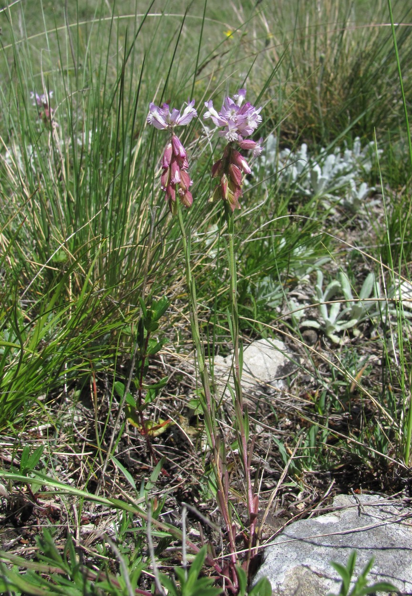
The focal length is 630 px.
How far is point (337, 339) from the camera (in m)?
0.408
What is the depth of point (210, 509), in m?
0.303
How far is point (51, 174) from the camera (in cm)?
39.9
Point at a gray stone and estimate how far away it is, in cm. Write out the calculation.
Location: (259, 365)
Endpoints: (214, 372), (292, 360)
Span in the image = sqrt((292 - 214)^2 + (372 - 360)^2) = 79 px
True span ≈ 4.8 cm
Depth = focal length * true span / span in the image = 630 * 4.8 / 79 = 38.3 cm
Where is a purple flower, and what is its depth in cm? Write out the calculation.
Location: (235, 117)
Endpoints: (207, 111), (259, 123)
Span in the image = sqrt((259 - 207)^2 + (123 - 111)^2) = 53 px
True span ≈ 2.1 cm
Depth = focal length * true span / span in the image = 630 * 2.1 / 53 = 25.0 cm
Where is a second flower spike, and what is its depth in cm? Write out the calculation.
Location: (174, 153)
Endpoints: (167, 104), (175, 212)
Span in the image = sqrt((175 - 167)^2 + (212 - 104)^2) = 108 px
True span ≈ 4.3 cm
Depth = focal length * true span / span in the image = 630 * 4.3 / 108 = 25.1 cm
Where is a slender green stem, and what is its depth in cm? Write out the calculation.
Location: (209, 402)
Endpoints: (176, 202), (236, 583)
Span in the image = sqrt((236 - 176)^2 + (583 - 202)^2) = 386 px
True span ≈ 15.9 cm
Depth = focal length * true span / span in the image = 630 * 15.9 / 386 = 26.0 cm
